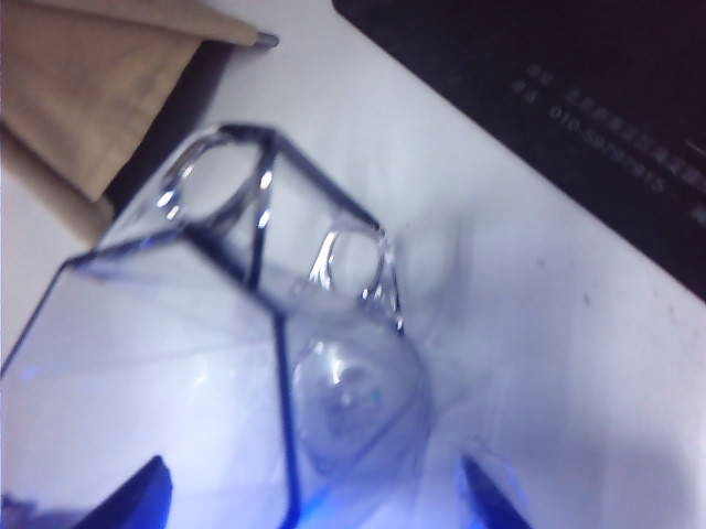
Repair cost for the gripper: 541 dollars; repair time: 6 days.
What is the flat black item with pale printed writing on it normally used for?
Unclear, but it carries printed information
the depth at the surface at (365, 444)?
17.7 cm
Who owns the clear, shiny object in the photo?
The photo can't show who owns it.
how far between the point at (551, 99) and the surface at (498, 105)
1.8 cm
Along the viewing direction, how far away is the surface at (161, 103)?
21.2 cm
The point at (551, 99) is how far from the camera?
17.5 cm
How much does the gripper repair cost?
The gripper repair costs 541 dollars.
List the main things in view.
Clear angular object, black item with printing, tan item, white surface
